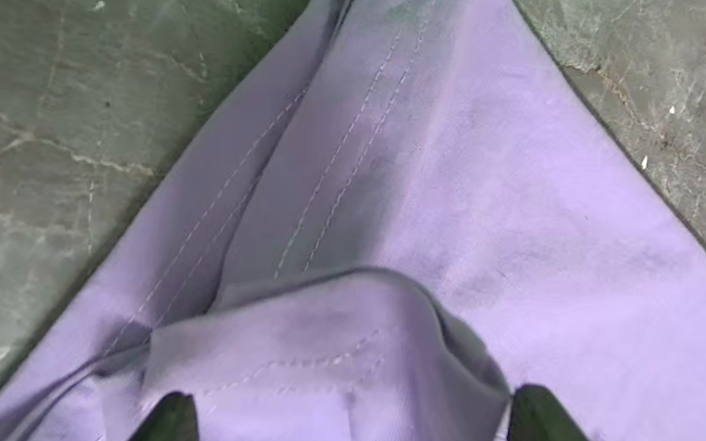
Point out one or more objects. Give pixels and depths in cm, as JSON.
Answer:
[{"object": "lavender cloth", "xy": [427, 154], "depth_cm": 18.2}]

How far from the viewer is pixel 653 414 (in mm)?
275

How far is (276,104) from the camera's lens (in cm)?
15.5

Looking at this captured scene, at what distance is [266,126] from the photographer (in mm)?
155

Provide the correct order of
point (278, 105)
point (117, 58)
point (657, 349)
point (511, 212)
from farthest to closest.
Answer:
1. point (657, 349)
2. point (511, 212)
3. point (278, 105)
4. point (117, 58)

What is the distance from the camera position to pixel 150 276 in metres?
0.151

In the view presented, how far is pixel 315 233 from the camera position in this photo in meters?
0.170

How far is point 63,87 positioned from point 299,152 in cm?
5.9

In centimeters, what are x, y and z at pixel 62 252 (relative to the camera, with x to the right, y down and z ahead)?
(-6.5, 0.6, 14.0)

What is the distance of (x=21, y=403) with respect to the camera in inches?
5.70

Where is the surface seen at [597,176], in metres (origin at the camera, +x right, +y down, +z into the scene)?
(0.090, -0.016, 0.222)

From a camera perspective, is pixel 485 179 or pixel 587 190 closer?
pixel 485 179

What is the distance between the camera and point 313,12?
154 mm

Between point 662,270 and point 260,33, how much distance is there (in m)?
0.196

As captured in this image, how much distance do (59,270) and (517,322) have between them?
0.147 metres

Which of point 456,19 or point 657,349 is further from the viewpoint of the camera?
point 657,349

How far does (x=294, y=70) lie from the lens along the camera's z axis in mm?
156

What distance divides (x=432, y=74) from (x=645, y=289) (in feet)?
0.457
